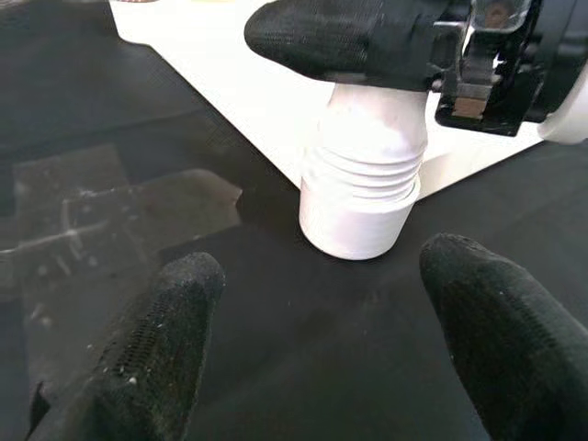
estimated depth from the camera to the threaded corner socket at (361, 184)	16.6 cm.
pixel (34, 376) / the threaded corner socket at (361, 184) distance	16.4 cm.
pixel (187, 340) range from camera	7.5 cm.
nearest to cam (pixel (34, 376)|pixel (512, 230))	Pixel (34, 376).
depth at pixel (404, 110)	14.3 cm.
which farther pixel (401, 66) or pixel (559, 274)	Pixel (559, 274).
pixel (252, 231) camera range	22.6 cm.
